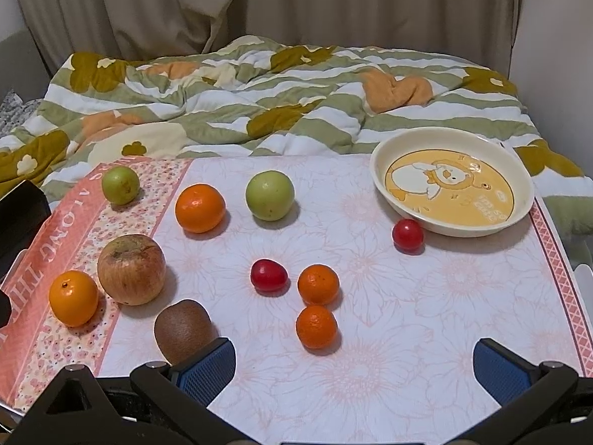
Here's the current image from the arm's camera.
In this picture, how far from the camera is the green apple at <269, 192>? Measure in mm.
386 mm from the camera.
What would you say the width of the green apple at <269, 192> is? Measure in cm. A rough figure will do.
Just about 5 cm.
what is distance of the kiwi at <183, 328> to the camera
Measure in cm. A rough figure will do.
Somewhere near 28 cm.
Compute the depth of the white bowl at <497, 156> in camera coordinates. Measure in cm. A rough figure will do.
Maybe 47 cm.
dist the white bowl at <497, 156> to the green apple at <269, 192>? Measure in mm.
Approximately 302 mm.
